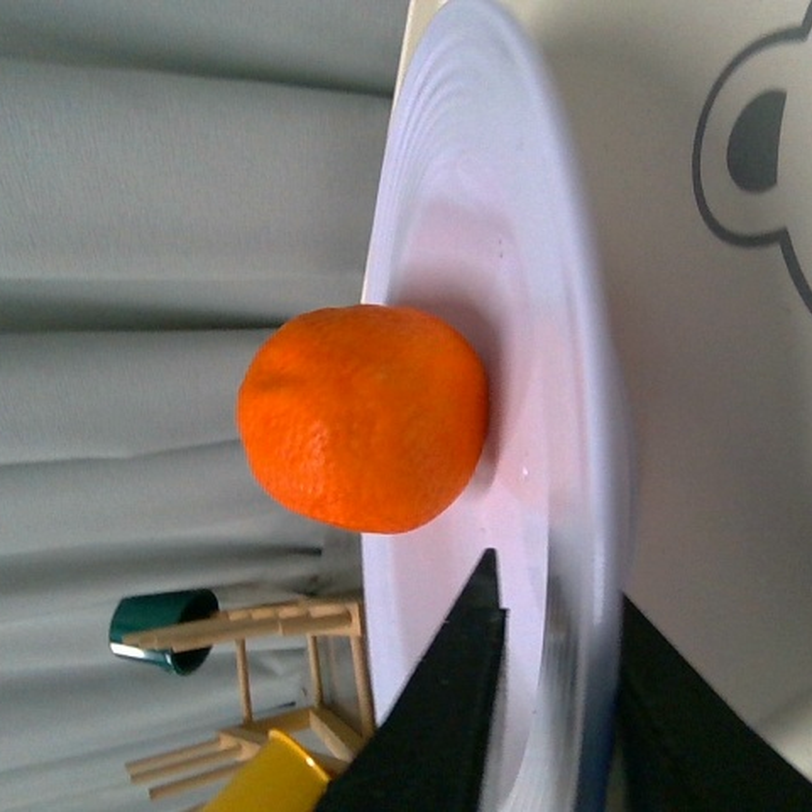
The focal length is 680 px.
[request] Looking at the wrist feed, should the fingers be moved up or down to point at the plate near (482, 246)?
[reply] up
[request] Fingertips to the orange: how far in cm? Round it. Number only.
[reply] 7
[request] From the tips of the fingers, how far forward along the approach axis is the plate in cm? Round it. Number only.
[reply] 10
